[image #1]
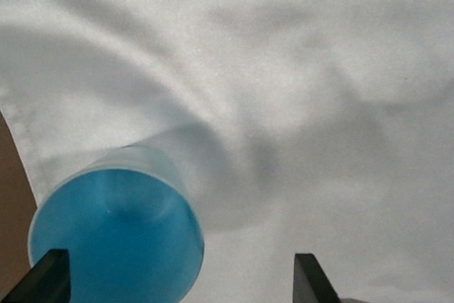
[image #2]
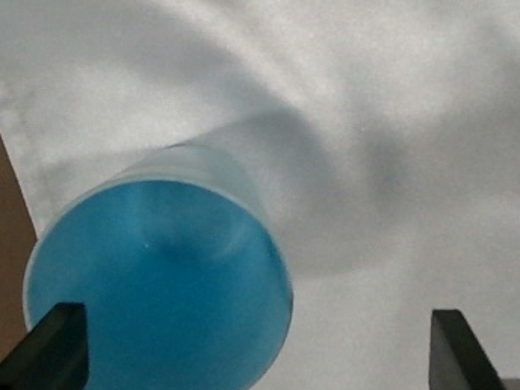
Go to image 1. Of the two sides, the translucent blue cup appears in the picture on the left.
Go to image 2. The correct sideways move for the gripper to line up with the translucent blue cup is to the left.
